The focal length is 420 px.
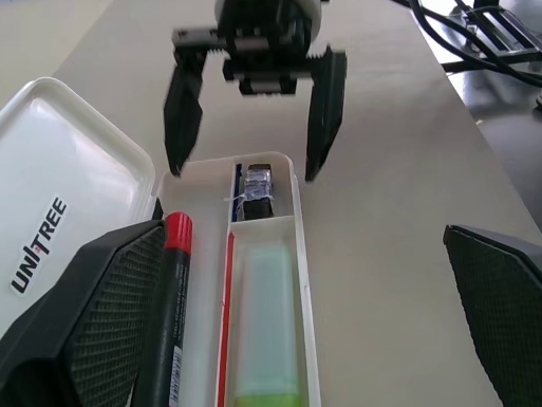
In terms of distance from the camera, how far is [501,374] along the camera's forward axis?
76 millimetres

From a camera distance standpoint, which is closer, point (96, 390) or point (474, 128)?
point (96, 390)

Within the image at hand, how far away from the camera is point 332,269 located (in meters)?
0.23

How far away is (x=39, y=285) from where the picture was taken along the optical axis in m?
0.19

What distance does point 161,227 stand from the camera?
9.9 cm

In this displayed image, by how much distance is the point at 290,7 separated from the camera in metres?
0.22

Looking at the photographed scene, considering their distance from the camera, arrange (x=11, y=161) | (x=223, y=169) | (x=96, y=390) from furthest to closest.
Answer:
(x=223, y=169) > (x=11, y=161) > (x=96, y=390)

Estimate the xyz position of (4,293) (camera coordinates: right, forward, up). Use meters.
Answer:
(-0.113, 0.176, -0.038)

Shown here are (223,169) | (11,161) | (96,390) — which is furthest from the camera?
(223,169)

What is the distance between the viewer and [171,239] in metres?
0.24

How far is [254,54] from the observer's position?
0.793 ft

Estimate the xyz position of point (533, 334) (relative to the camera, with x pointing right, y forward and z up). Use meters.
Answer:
(0.044, 0.067, -0.022)

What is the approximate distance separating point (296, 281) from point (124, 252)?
152 millimetres

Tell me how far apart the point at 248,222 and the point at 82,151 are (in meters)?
0.11

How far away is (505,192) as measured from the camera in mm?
256

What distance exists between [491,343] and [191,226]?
20.2 centimetres

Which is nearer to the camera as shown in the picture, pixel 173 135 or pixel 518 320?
pixel 518 320

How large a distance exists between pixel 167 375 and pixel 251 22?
184 millimetres

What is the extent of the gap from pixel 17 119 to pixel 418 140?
0.26 meters

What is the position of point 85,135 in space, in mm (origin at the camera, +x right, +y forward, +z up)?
(-111, 250, 40)

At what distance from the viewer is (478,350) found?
0.09 m

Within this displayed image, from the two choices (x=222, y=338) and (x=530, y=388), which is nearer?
(x=530, y=388)

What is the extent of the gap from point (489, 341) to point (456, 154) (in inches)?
9.19
